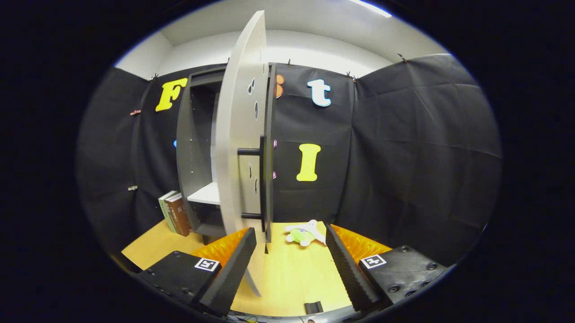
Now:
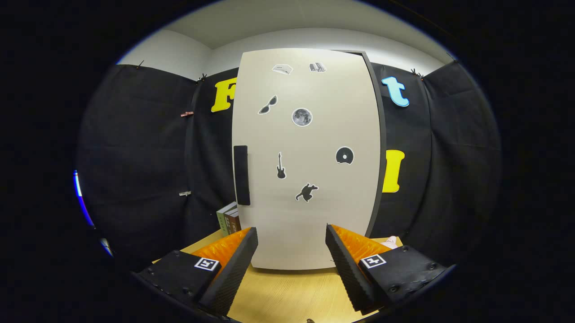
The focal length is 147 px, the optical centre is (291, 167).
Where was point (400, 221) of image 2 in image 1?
[326, 207]
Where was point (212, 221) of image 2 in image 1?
[158, 212]
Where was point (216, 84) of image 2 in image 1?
[164, 85]
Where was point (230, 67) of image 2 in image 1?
[180, 68]
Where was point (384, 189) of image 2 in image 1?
[300, 178]
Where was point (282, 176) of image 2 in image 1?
moved
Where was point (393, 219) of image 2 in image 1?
[317, 205]
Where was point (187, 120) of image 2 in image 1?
[135, 119]
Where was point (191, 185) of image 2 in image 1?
[137, 180]
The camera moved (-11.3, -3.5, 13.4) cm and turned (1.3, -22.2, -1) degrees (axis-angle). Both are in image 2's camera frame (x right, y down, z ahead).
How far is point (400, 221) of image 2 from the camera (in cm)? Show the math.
Match in image 1: (326, 207)
Lens distortion: too large to triangulate
Depth by eye: about 67.2 cm
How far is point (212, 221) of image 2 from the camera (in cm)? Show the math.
Match in image 1: (158, 212)
Lens distortion: too large to triangulate
Depth by eye: about 95.3 cm
